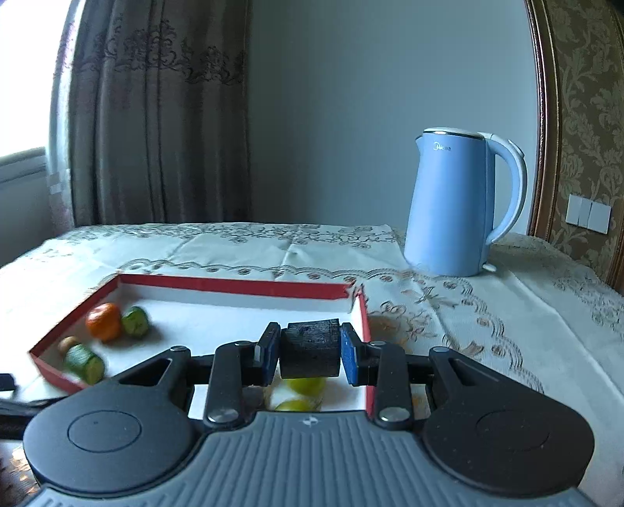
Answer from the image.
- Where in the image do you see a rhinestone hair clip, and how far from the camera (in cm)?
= Not in this picture.
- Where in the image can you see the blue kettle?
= (456,206)
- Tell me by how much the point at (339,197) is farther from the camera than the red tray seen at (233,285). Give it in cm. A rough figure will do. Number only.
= 85
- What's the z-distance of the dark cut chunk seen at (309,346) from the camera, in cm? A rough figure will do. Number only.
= 13
